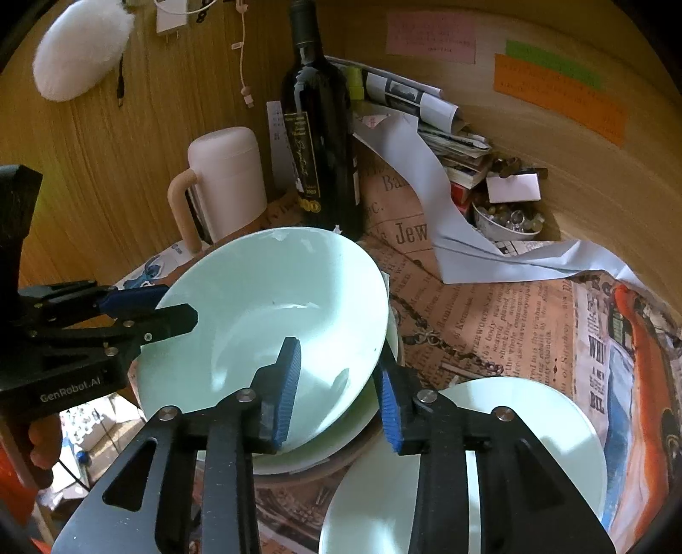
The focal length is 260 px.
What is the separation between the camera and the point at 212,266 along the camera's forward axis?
0.552 ft

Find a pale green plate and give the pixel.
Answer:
(554,440)

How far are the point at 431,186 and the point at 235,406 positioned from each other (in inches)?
11.08

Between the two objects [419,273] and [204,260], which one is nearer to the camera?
[204,260]

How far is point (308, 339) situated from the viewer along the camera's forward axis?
0.17 meters

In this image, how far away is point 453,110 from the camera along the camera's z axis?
210mm

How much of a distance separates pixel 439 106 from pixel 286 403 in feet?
0.96

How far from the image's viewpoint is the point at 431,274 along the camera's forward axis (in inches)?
10.31

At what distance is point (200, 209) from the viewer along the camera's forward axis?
0.891 ft

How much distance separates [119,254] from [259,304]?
0.22 meters

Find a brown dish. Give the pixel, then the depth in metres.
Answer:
[342,455], 0.106 metres

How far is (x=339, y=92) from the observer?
0.21 metres

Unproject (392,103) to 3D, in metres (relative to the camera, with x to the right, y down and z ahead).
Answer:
(0.067, -0.209, 0.250)

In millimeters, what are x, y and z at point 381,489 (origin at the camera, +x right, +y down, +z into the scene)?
(25, 112, 108)

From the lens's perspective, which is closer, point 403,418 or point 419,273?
point 403,418

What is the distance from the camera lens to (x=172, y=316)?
0.444ft

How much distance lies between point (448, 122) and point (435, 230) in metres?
0.13

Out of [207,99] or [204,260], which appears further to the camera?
[207,99]

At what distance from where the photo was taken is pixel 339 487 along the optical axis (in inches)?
3.99
